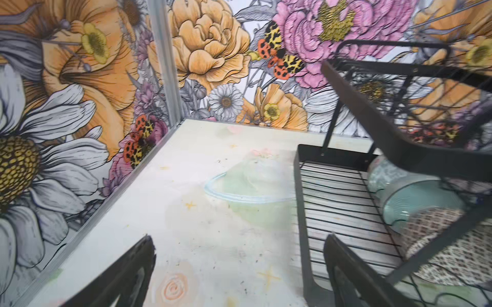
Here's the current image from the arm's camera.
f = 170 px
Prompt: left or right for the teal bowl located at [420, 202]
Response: Confirmed: right.

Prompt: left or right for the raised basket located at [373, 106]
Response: Confirmed: right.

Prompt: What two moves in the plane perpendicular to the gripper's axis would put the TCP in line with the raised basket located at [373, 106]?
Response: Go 10.9 centimetres right and 5.3 centimetres up.

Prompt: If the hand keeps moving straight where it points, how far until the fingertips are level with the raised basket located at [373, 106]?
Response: 7.5 centimetres ahead.

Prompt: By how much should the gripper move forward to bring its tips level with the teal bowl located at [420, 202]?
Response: 15.1 centimetres.

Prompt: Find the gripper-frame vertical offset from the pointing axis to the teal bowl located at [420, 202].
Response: It's 11.5 centimetres down.

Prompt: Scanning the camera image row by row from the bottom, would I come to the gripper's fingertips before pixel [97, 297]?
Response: No.

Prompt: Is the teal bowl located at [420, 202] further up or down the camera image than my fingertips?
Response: In the camera image, the teal bowl located at [420, 202] appears further up.

